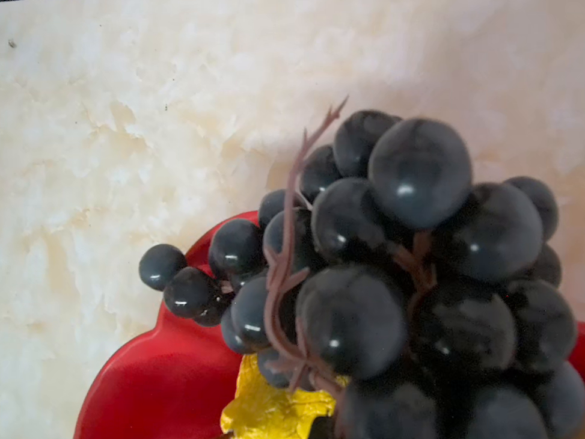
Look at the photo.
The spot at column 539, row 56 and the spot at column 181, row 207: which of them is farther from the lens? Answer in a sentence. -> Of the two, the spot at column 539, row 56 and the spot at column 181, row 207, the farther is the spot at column 181, row 207.
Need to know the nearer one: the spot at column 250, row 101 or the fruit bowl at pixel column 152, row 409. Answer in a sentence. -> Looking at the spot at column 250, row 101 and the fruit bowl at pixel column 152, row 409, what sits nearer the lens is the fruit bowl at pixel column 152, row 409.
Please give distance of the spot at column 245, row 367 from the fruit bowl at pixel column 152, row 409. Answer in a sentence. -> In the real scene, the spot at column 245, row 367 and the fruit bowl at pixel column 152, row 409 are separated by 6.3 cm, point to point.
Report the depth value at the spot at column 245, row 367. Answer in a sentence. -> Looking through the camera, the spot at column 245, row 367 is about 16.4 cm away.
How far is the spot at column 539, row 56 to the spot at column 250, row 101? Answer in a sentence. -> The Euclidean distance from the spot at column 539, row 56 to the spot at column 250, row 101 measures 15.5 cm.
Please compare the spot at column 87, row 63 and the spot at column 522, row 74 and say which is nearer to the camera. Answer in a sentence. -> Comparing how far the spot at column 87, row 63 and the spot at column 522, row 74 are from the camera, the nearer is the spot at column 522, row 74.
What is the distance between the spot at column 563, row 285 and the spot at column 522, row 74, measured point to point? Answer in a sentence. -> Going straight from the spot at column 563, row 285 to the spot at column 522, row 74 covers 9.0 cm.
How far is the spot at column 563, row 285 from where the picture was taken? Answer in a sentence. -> Measured from the camera, the spot at column 563, row 285 is 15.4 cm away.
